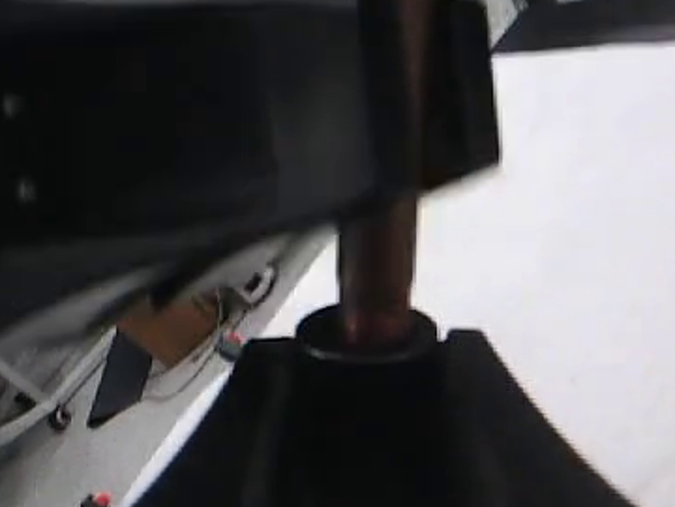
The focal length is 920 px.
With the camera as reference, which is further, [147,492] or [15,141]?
[15,141]

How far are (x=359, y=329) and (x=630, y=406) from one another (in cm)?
33.9

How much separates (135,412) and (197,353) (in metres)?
0.181

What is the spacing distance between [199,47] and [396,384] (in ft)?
0.146

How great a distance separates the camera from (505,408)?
0.102 meters

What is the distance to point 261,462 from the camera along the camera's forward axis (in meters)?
0.100

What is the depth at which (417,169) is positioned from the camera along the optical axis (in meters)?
0.104

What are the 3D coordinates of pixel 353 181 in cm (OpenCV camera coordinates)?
(0.2, -0.8, 10.4)

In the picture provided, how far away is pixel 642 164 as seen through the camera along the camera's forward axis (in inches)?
20.77

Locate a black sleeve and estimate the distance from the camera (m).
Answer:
(368, 470), 0.109 m

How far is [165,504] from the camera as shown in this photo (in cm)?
9.0

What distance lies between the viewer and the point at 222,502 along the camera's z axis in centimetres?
8.9

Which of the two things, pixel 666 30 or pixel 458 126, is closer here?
pixel 458 126

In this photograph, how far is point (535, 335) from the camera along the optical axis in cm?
48.5

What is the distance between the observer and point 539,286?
51.0 cm

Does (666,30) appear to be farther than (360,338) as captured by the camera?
Yes

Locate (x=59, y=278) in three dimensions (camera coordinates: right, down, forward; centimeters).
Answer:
(-3.6, 0.3, 12.3)
